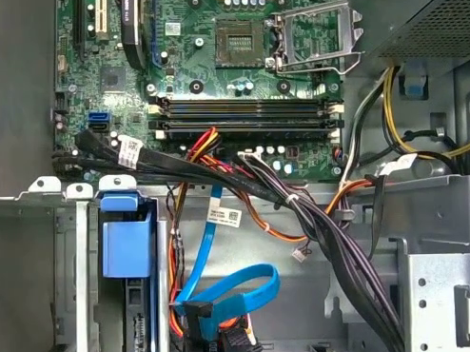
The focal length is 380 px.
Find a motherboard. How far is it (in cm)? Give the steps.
Position in the image: (169, 54)
Edge pixels: (56, 68), (341, 75)
Span in the image = √((341 - 56)² + (75 - 68)²) = 285 px
Real span ≈ 24.3 cm
Distance from the camera = focal length × real span / span in the image = 380 × 24.3 / 285 = 32.4 cm
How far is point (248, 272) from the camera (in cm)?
21.4
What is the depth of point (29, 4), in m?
0.265
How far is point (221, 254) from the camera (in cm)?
33.4
